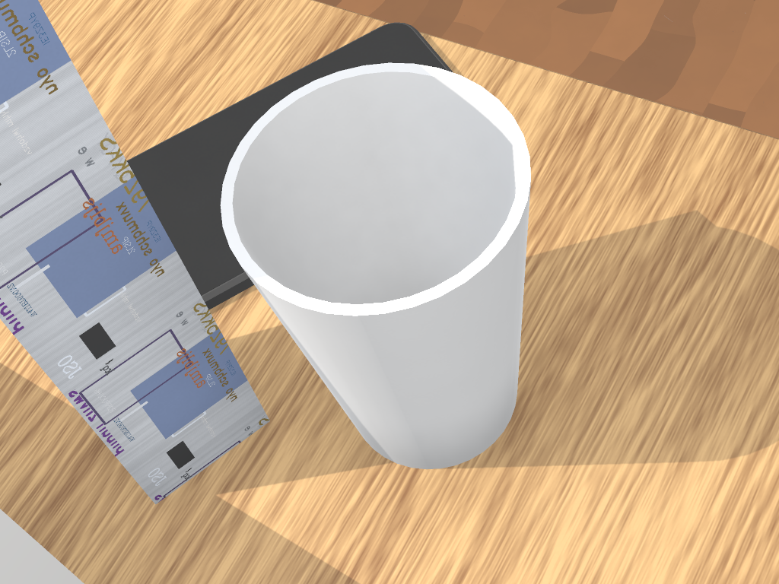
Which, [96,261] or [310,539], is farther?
[310,539]

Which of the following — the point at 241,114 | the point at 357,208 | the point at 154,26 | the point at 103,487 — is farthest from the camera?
the point at 154,26

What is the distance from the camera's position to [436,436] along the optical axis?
34.3cm

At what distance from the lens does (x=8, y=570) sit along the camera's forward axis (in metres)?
0.280

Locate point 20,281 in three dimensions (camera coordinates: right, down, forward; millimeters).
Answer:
(-84, -2, 278)

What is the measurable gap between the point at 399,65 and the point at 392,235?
0.208ft

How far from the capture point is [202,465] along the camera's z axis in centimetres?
37.8

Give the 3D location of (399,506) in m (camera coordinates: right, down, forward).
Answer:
(0.003, 0.064, 0.363)

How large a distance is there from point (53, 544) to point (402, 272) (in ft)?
0.447

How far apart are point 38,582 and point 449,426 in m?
0.115

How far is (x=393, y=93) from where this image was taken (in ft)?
1.031

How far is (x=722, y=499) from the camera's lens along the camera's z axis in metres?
0.348

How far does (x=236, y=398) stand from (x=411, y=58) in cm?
15.3

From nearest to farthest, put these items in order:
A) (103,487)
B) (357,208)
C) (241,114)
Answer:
(357,208) < (103,487) < (241,114)

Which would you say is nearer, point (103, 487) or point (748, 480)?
point (748, 480)

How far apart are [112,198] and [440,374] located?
0.300 ft

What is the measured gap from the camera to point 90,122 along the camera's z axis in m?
0.260

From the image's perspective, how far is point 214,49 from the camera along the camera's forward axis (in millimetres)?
478

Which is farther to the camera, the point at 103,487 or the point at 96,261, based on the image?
the point at 103,487

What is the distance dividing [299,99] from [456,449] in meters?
0.114

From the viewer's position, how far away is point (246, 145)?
0.303 metres

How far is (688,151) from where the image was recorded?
0.415m

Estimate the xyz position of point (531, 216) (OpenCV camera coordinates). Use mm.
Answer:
(48, -26, 411)
